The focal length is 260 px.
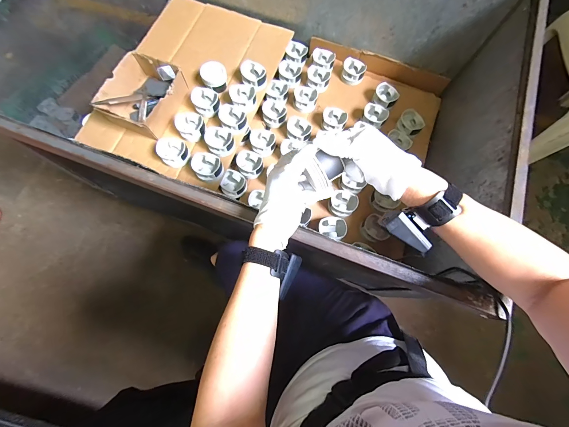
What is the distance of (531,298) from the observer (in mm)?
310

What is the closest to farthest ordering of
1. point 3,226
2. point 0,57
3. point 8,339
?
1. point 0,57
2. point 8,339
3. point 3,226

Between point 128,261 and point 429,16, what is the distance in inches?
50.39

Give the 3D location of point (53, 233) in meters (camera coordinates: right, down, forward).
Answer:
(-0.934, 0.082, 1.063)

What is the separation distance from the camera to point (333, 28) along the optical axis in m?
0.859

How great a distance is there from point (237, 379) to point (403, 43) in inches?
38.69

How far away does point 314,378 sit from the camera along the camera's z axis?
1.198ft

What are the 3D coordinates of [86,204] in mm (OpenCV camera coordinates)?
(-829, -36, 1102)

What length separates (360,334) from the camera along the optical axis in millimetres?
440

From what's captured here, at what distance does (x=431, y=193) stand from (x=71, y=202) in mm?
1321

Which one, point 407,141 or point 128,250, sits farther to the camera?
point 128,250

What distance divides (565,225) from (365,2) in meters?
1.209

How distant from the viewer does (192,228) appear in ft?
3.339

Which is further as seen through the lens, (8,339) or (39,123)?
(39,123)

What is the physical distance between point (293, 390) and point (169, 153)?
25.18 inches

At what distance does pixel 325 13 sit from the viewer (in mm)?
824

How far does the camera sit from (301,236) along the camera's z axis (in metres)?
0.408

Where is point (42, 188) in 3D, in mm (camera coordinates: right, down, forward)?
(-1042, -109, 1133)

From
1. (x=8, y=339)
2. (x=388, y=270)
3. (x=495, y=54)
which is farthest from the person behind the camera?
(x=8, y=339)

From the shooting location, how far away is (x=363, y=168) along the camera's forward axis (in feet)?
1.171

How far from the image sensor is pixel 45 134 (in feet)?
1.475

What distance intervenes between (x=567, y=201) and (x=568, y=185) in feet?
0.264
